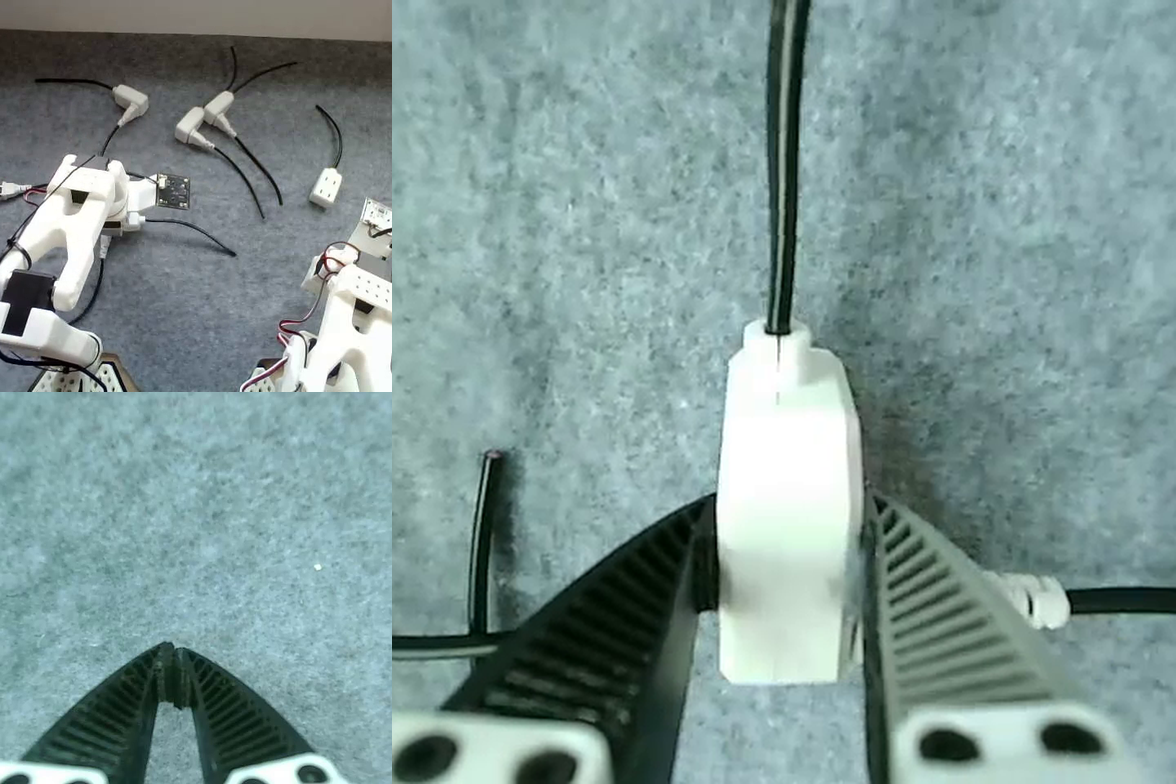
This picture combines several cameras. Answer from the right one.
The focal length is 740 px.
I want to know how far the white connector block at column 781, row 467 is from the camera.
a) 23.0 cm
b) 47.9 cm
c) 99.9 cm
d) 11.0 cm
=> d)
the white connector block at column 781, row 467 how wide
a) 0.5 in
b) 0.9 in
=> b)
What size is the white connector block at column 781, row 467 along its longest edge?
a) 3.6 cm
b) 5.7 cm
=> b)
